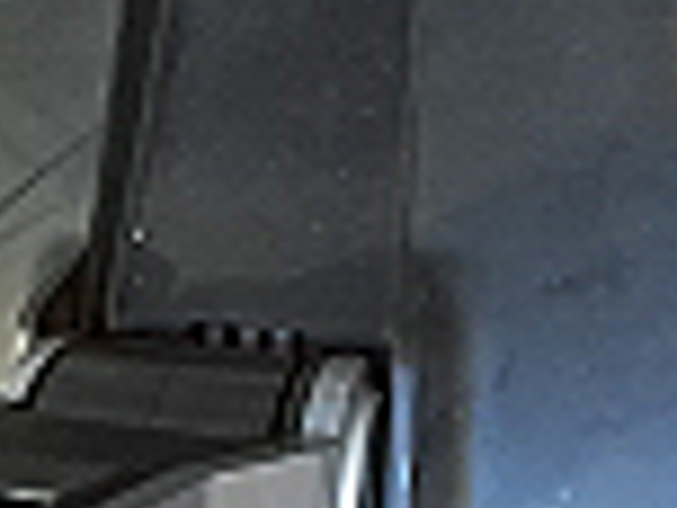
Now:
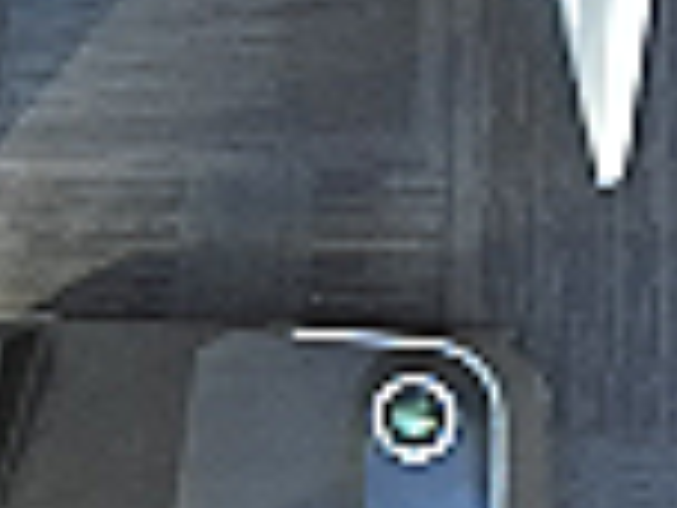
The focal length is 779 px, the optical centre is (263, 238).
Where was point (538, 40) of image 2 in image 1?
out of view
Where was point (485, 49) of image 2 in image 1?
out of view
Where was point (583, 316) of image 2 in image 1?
out of view
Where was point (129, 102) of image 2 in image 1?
out of view
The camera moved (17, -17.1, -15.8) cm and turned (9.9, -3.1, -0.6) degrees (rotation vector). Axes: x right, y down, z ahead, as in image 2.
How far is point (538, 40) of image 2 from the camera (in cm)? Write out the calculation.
Match in image 1: out of view, so can't triangulate
Depth by eye ≈ 84.1 cm
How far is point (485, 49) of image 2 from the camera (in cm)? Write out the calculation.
Match in image 1: out of view, so can't triangulate
Depth by eye ≈ 86.0 cm
